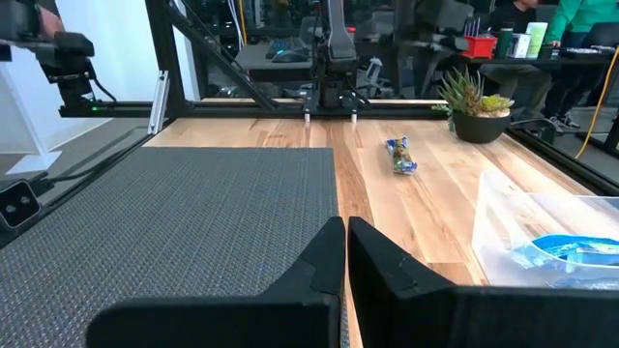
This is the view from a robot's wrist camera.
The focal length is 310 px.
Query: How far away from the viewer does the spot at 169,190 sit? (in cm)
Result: 43.3 centimetres.
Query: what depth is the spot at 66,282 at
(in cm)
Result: 28.6 centimetres.
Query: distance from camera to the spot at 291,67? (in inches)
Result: 40.6 inches.
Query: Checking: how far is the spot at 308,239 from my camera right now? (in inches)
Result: 13.5 inches.
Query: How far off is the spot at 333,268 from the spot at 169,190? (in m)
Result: 0.417 metres.
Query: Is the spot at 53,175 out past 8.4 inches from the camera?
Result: Yes.
